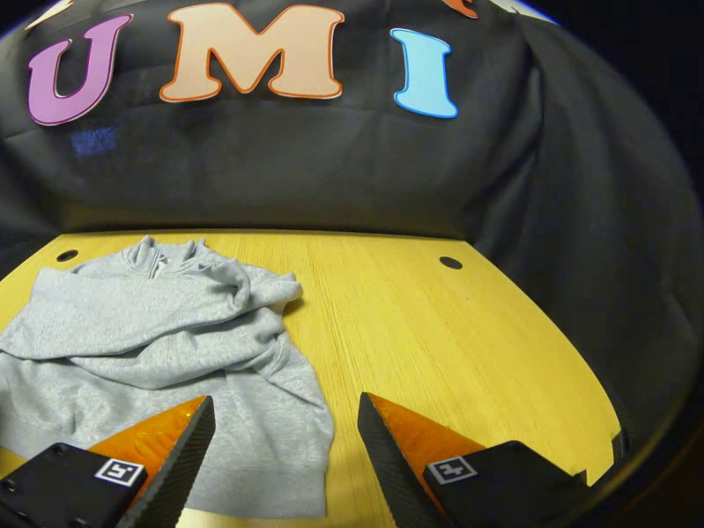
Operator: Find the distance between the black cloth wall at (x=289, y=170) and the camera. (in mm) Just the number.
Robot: 542
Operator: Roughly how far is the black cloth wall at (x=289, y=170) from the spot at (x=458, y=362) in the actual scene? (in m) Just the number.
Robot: 0.493
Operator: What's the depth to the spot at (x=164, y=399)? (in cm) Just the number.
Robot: 20.0
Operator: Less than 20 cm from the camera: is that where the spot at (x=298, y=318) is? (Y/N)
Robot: N.
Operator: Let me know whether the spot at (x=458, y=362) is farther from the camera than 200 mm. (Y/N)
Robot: Y.
